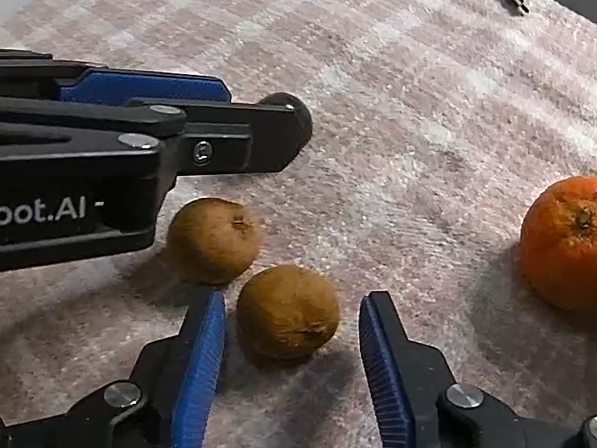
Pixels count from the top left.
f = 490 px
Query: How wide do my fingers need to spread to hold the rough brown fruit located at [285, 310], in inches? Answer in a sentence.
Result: From the image, the width of the rough brown fruit located at [285, 310] is estimated at 1.1 inches.
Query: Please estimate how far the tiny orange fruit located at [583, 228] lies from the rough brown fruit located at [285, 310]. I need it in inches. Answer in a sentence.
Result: Between the tiny orange fruit located at [583, 228] and the rough brown fruit located at [285, 310], the distance is 3.2 inches.
